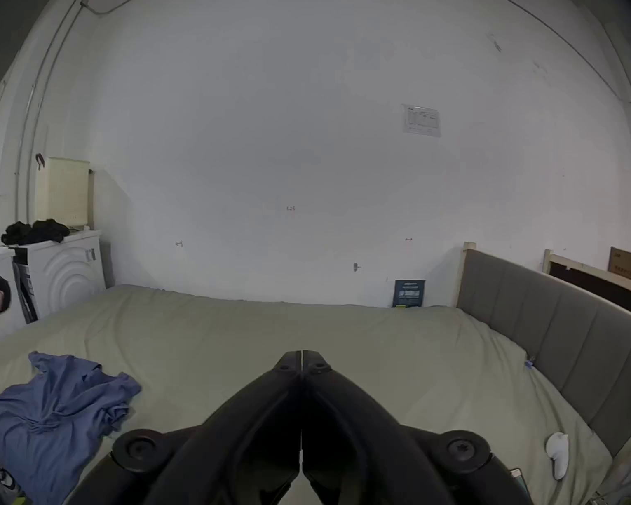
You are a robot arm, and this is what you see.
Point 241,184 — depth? 111.9 centimeters
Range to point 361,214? 113.6 centimeters
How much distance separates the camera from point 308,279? 119.4 centimeters
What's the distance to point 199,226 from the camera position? 116.0 centimeters
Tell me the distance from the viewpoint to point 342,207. 113.2 centimeters
